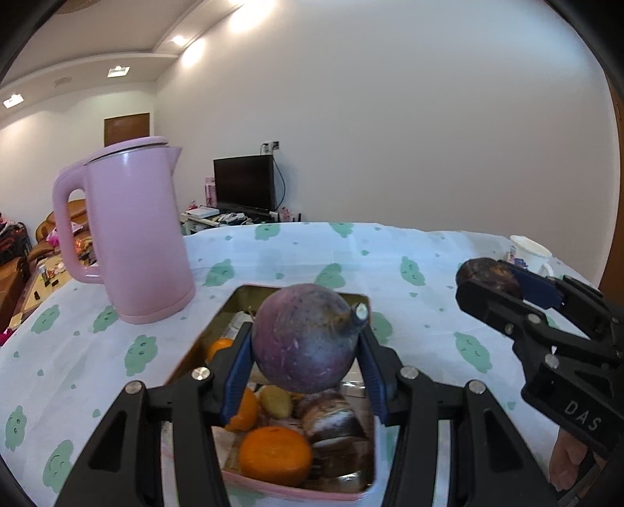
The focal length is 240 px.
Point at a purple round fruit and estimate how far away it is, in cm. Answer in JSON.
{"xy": [304, 335], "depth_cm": 8.6}
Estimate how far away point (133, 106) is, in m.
2.53
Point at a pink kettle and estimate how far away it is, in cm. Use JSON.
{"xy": [126, 180], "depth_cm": 19.7}
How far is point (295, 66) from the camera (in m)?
1.30
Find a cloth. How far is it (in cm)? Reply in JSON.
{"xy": [410, 268], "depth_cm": 38.6}
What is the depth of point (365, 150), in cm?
130.2
